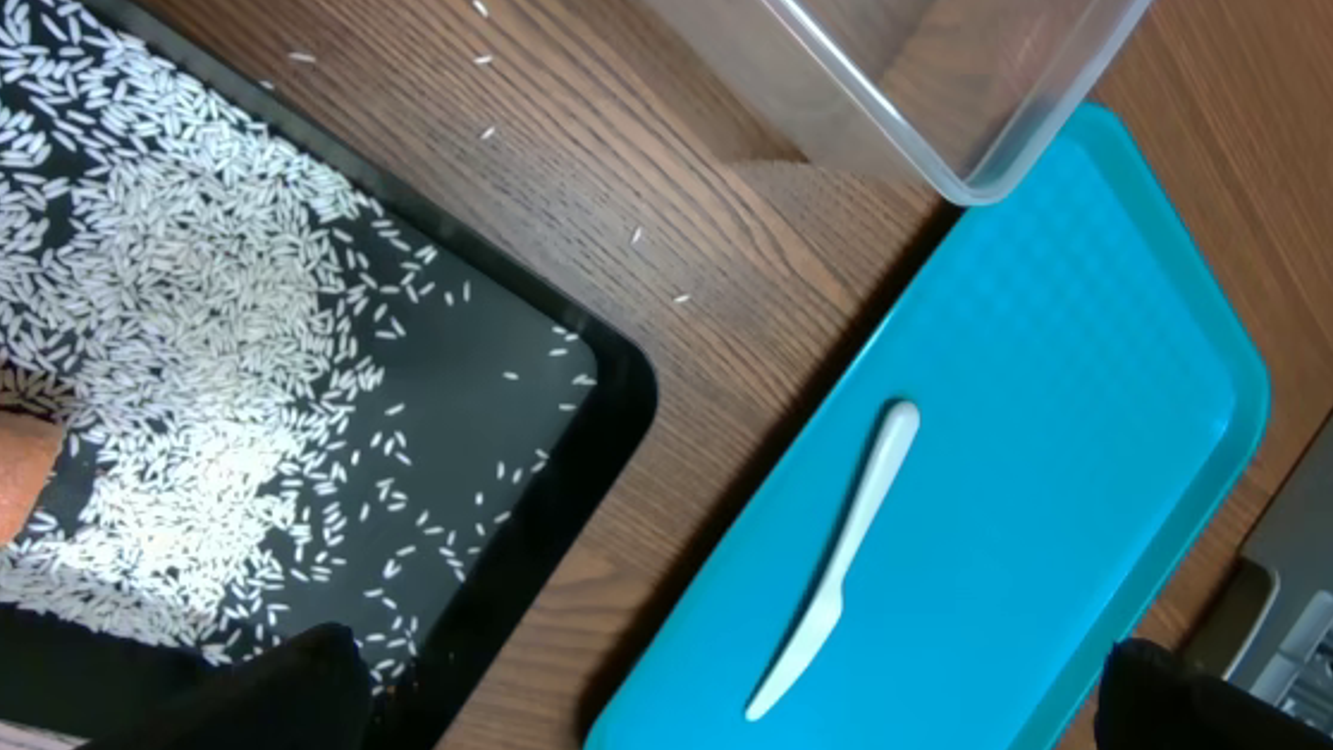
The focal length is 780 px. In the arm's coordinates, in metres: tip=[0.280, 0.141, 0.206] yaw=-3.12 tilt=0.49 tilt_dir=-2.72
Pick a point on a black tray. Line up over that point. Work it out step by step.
Black tray: at (70, 679)
Going straight down, the gripper lands at: (468, 339)
Offset right in the picture ~ -0.127 m
Offset up in the picture ~ -0.092 m
Picture right, in the arm's axes = (cos(yaw), sin(yaw)) = (cos(-3.12), sin(-3.12)) = (-1.000, -0.022)
Picture up, in the arm's axes = (-sin(yaw), cos(yaw)) = (0.022, -1.000)
Move = offset right * picture right + offset up * picture up = -0.127 * (-1.000, -0.022) + (-0.092) * (0.022, -1.000) = (0.125, 0.095) m
Goal = tip + move = (0.280, 0.141) + (0.125, 0.095) = (0.405, 0.236) m
Length of the move = sqrt(0.125**2 + 0.095**2) = 0.157 m
Already lined up (within 0.02 m)? 0.157 >= 0.02, so no
